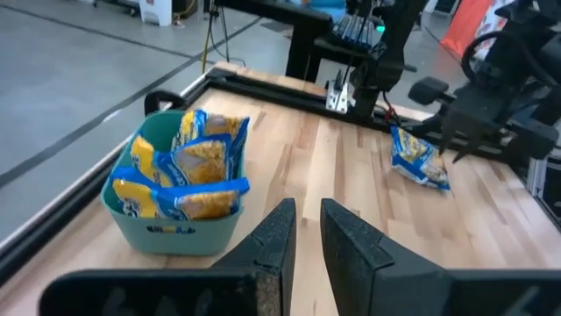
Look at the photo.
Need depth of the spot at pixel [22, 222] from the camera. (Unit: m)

1.247

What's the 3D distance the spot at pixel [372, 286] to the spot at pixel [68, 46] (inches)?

140.6

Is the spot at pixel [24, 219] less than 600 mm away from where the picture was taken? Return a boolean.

False

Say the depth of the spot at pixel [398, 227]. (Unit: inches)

16.9

